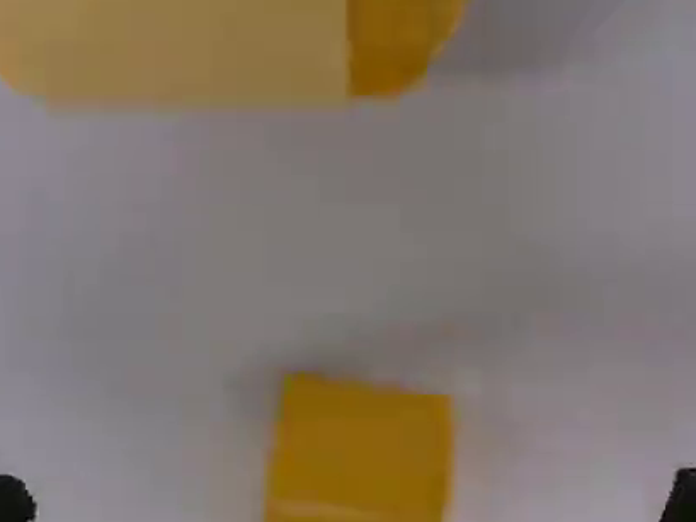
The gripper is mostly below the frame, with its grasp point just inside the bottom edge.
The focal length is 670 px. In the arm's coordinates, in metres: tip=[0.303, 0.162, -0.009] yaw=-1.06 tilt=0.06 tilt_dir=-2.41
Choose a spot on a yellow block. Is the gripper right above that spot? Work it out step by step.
Yellow block: pixel (354, 487)
Going straight down, the gripper lands at: (350, 413)
Gap right in the picture ≈ 0.001 m
Gap up in the picture ≈ -0.009 m
Picture right, in the arm's axes = (cos(yaw), sin(yaw)) = (cos(-1.06), sin(-1.06)) = (0.489, -0.872)
Picture up, in the arm's axes = (-sin(yaw), cos(yaw)) = (0.872, 0.489)
Move = gap right × picture right + gap up × picture up = 0.001 × (0.489, -0.872) + (-0.009) × (0.872, 0.489) = (-0.007, -0.005) m
Goal = tip + move = (0.303, 0.162) + (-0.007, -0.005) = (0.296, 0.157) m
Distance to move = √((-0.007)² + (-0.005)²) = 0.009 m
Lined up (within 0.02 m)? 0.009 < 0.02, so yes
